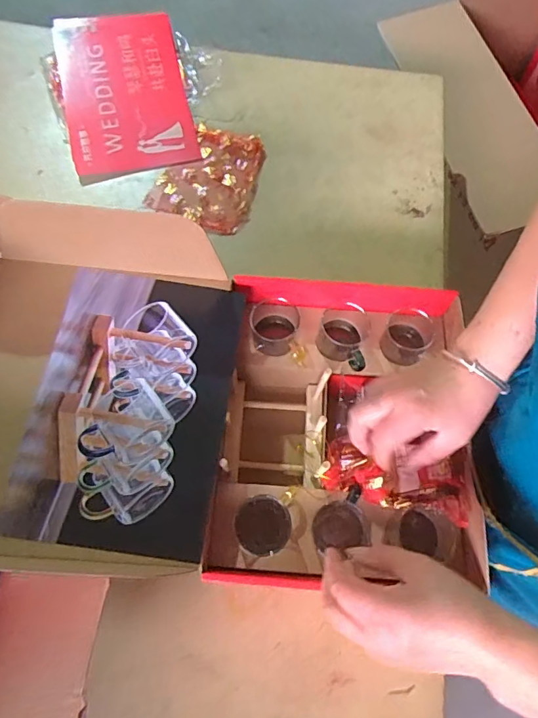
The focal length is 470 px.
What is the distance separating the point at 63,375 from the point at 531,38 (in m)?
1.430

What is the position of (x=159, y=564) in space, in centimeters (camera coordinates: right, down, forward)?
(-10.4, 19.5, 44.8)

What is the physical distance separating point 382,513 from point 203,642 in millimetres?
242

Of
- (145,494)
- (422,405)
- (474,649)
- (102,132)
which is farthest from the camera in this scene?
(102,132)

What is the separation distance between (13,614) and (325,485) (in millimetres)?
327

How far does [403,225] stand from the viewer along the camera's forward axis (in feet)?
2.446

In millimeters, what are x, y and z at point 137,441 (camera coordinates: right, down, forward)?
(-137, 86, 490)

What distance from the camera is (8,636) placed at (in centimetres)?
43.1

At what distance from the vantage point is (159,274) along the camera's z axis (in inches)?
22.08

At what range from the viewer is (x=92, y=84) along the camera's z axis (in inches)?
31.17

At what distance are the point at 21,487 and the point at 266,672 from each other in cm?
32.7

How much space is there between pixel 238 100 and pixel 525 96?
3.102ft

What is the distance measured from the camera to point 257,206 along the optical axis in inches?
29.35

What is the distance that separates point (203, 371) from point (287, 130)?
0.462 m

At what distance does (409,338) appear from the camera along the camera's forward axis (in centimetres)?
61.8

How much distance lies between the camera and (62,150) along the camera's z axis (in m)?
0.773

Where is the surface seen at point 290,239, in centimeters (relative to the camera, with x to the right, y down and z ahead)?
(3.3, -18.1, 71.1)

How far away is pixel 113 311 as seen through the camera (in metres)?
0.539

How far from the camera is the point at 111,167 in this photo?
0.758 m

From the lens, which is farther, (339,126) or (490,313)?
(339,126)

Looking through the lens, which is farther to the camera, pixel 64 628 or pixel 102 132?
pixel 102 132

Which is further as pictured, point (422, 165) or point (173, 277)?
point (422, 165)

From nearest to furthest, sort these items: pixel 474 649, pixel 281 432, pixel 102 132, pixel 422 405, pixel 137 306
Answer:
pixel 474 649, pixel 422 405, pixel 137 306, pixel 281 432, pixel 102 132
